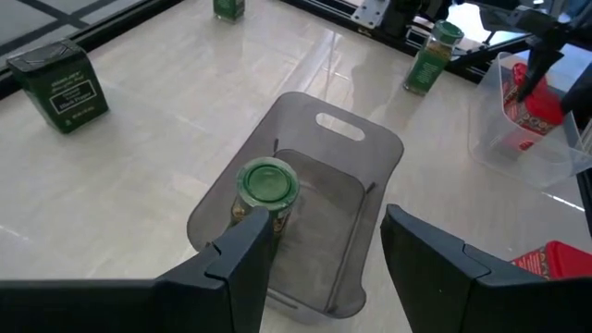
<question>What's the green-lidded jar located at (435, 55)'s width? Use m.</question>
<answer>0.047 meters wide.</answer>
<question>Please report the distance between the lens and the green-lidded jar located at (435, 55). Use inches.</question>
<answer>Maybe 17.8 inches.</answer>
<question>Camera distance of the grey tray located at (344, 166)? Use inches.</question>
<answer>Roughly 14.3 inches from the viewpoint.</answer>
